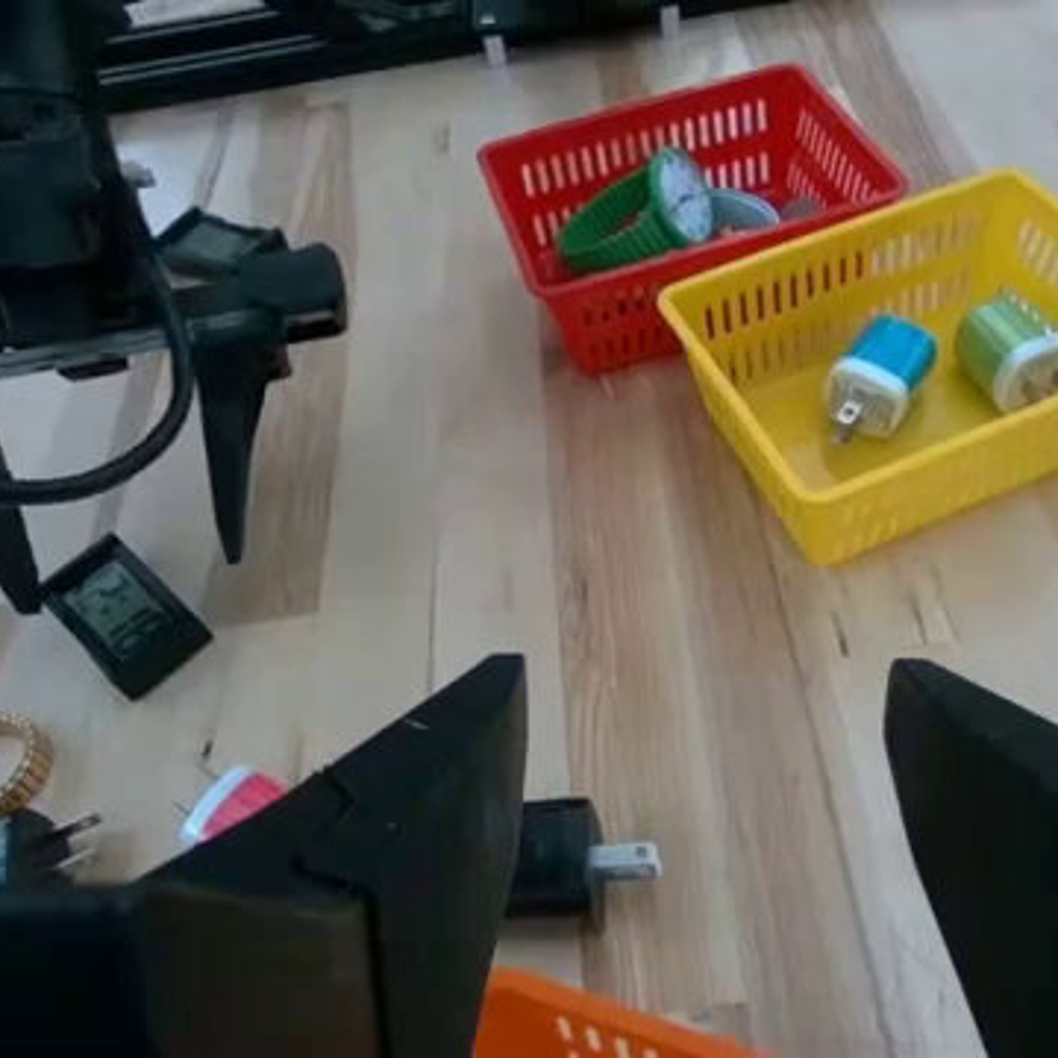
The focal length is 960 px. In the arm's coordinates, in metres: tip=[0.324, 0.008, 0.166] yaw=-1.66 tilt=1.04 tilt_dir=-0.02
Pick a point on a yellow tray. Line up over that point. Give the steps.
Yellow tray: pixel (941, 371)
Going straight down, the gripper lands at: (734, 1034)
Offset right in the image: about 0.098 m
Offset up in the image: about 0.234 m
Image right, in the arm's axes = (cos(yaw), sin(yaw)) = (cos(-1.66), sin(-1.66)) = (-0.089, -0.996)
Image up, in the arm's axes = (-sin(yaw), cos(yaw)) = (0.996, -0.089)
Move = offset right * image right + offset up * image up = 0.098 * (-0.089, -0.996) + 0.234 * (0.996, -0.089) = (0.224, -0.118) m
New position = tip + move = (0.324, 0.008) + (0.224, -0.118) = (0.548, -0.110) m
Length of the move = sqrt(0.224^2 + (-0.118)^2) = 0.253 m
Lined up to begin with (within 0.02 m)? 0.253 >= 0.02, so no
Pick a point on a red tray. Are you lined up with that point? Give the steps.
Red tray: pixel (824, 142)
Going straight down, the gripper lands at: (734, 1034)
Offset right in the image: about 0.063 m
Offset up in the image: about 0.339 m
Image right, in the arm's axes = (cos(yaw), sin(yaw)) = (cos(-1.66), sin(-1.66)) = (-0.089, -0.996)
Image up, in the arm's axes = (-sin(yaw), cos(yaw)) = (0.996, -0.089)
Move = offset right * image right + offset up * image up = 0.063 * (-0.089, -0.996) + 0.339 * (0.996, -0.089) = (0.332, -0.093) m
New position = tip + move = (0.324, 0.008) + (0.332, -0.093) = (0.656, -0.085) m
Length of the move = sqrt(0.332^2 + (-0.093)^2) = 0.345 m
Lined up (within 0.02 m)? 0.345 >= 0.02, so no
